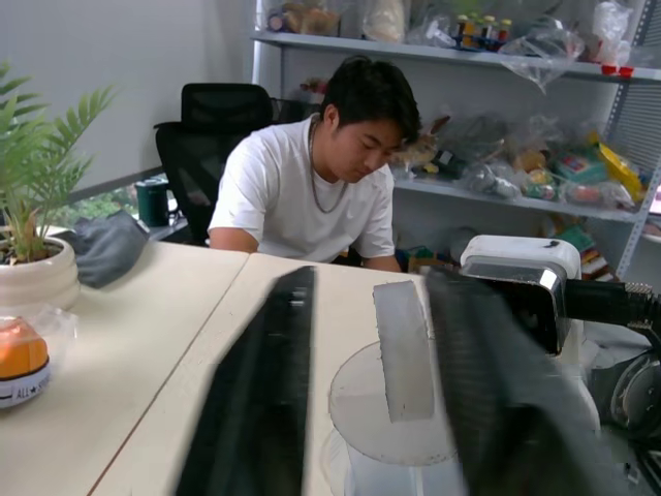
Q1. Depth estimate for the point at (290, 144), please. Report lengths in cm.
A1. 93.3 centimeters.

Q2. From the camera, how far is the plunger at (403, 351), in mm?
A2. Maybe 93 millimeters.

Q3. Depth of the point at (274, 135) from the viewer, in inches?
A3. Looks like 36.8 inches.

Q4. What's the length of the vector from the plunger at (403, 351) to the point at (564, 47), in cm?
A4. ~154.7 centimeters

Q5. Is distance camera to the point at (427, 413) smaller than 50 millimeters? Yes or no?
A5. No

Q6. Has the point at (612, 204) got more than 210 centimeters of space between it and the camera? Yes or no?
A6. No

